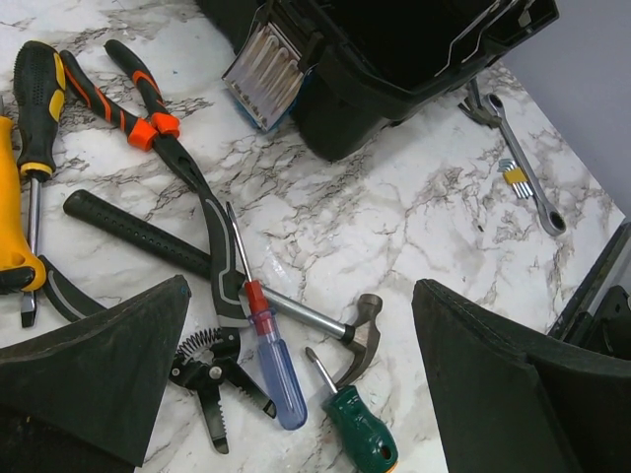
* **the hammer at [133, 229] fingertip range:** 162 mm
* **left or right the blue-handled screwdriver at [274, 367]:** left
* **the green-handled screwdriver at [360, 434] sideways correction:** right by 35 mm
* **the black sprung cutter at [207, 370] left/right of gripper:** left
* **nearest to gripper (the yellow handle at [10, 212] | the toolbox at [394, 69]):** the yellow handle
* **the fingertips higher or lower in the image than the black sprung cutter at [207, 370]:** higher
